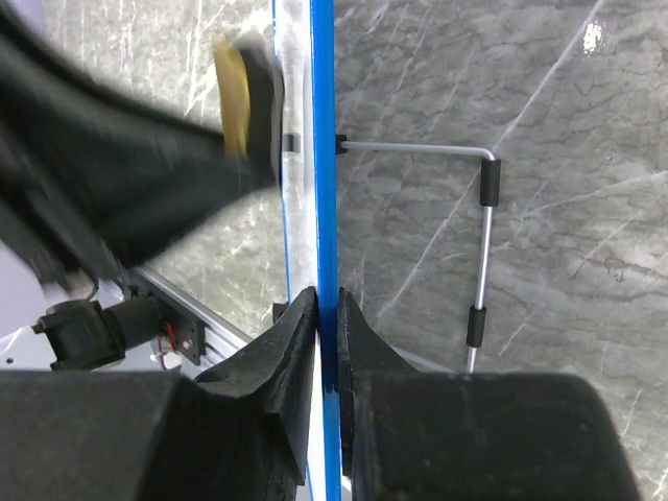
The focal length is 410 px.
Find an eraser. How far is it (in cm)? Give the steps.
Position in the image: (235, 94)
Edge pixels: (227, 43), (242, 155)
Apparent size = sqrt((242 - 227)**2 + (155 - 43)**2) = 113 px
Physical size ~ 4.5 cm
Depth = focal length * physical size / apparent size = 410 * 4.5 / 113 = 16.3 cm
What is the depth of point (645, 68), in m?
0.181
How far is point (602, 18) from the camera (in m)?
0.186
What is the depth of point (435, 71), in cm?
24.1
